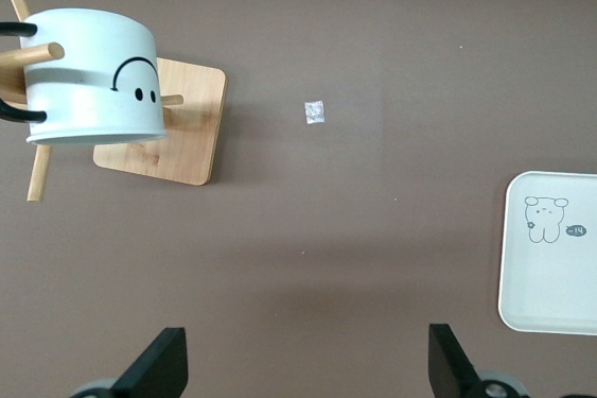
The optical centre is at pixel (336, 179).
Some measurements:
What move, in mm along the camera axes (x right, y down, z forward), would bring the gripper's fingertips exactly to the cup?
(-153, -119, 114)

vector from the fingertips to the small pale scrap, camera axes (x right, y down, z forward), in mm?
(-21, -158, 394)

